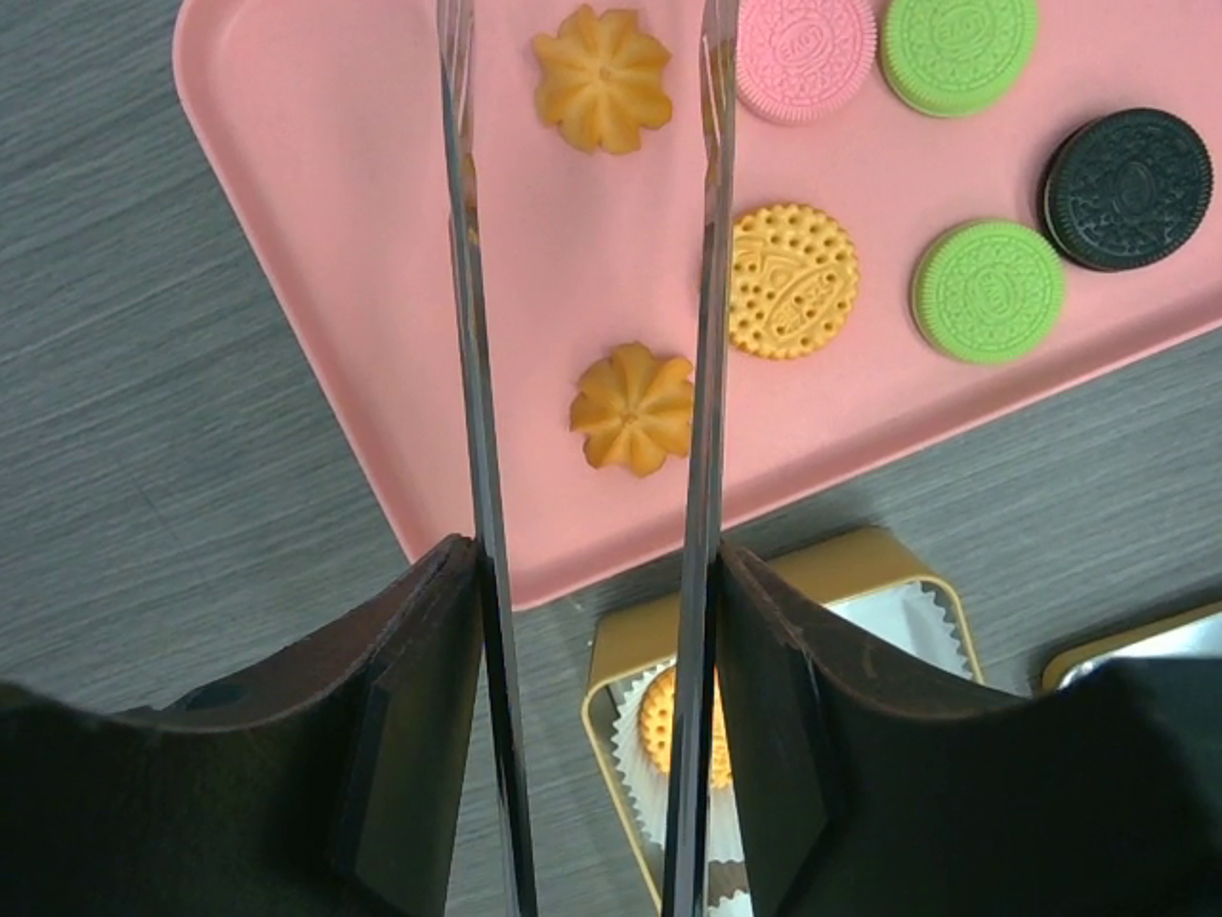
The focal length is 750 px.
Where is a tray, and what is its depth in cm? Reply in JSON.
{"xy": [312, 106], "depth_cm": 23.5}
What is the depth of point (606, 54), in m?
0.220
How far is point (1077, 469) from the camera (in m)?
0.251
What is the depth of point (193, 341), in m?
0.253
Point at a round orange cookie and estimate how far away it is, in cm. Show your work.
Location: (795, 276)
Edge pixels: (789, 357), (799, 205)
Span in pixels = √((799 - 789)² + (357 - 205)²) = 152 px
True span ≈ 4.6 cm
Distance from the camera = focal length × true span / span in pixels = 750 × 4.6 / 152 = 22.7 cm
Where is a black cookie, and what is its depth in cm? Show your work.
Location: (1131, 176)
Edge pixels: (1126, 111), (1126, 268)
Span in pixels = 268 - 111 = 157 px
True span ≈ 4.5 cm
Distance from the camera = focal length × true span / span in pixels = 750 × 4.5 / 157 = 21.5 cm
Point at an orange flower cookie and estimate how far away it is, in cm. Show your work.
Location: (600, 90)
Edge pixels: (542, 81), (660, 77)
Span in pixels = √((660 - 542)² + (81 - 77)²) = 118 px
True span ≈ 3.6 cm
Distance from the camera = focal length × true span / span in pixels = 750 × 3.6 / 118 = 22.9 cm
